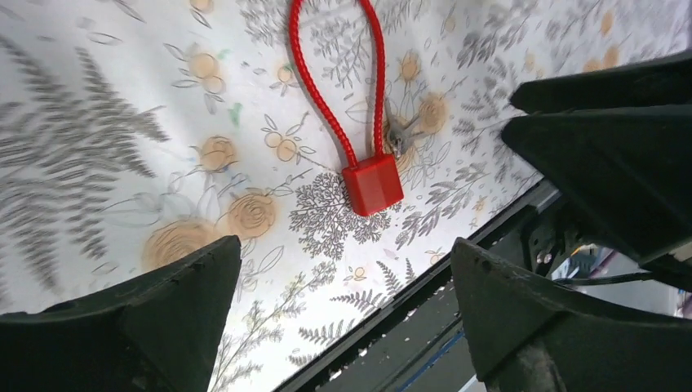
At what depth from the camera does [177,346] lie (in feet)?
0.31

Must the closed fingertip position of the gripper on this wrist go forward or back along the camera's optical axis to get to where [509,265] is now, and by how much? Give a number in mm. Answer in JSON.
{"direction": "back", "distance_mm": 40}

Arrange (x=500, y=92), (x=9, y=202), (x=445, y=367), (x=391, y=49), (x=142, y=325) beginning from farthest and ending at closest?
(x=445, y=367) → (x=500, y=92) → (x=391, y=49) → (x=9, y=202) → (x=142, y=325)

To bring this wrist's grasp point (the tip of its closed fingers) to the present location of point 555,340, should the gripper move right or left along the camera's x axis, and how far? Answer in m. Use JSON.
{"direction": "right", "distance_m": 0.046}

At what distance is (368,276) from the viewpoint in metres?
0.26

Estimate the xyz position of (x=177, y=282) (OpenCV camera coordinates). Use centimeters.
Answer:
(-4.6, 2.2, 9.4)

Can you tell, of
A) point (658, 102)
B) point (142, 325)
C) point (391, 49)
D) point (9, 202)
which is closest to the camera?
point (142, 325)

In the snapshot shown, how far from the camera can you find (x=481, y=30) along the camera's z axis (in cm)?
26.5

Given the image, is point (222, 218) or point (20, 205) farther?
point (222, 218)

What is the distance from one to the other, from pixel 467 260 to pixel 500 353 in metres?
0.04

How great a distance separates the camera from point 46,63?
144mm

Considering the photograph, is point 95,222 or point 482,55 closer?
point 95,222

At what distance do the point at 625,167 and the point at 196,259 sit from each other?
0.17 m

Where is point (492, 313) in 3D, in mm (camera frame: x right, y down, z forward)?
(43, 34, 104)

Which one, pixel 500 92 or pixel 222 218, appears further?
pixel 500 92

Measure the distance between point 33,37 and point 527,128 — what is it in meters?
0.21

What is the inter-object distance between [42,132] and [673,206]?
260 millimetres

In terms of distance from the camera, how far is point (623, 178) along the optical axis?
0.14 meters

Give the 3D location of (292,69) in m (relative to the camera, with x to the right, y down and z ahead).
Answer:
(-0.031, -0.073, 0.197)

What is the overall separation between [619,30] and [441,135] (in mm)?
272

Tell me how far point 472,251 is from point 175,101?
0.15m

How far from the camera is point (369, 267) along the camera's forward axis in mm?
254

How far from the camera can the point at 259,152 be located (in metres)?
0.20

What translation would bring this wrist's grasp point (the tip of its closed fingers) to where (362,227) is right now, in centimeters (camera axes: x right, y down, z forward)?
(1.3, 0.0, 9.4)

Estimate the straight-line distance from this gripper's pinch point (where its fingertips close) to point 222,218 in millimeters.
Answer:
80

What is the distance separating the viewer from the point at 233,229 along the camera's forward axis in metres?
0.20

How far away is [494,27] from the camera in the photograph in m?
0.27
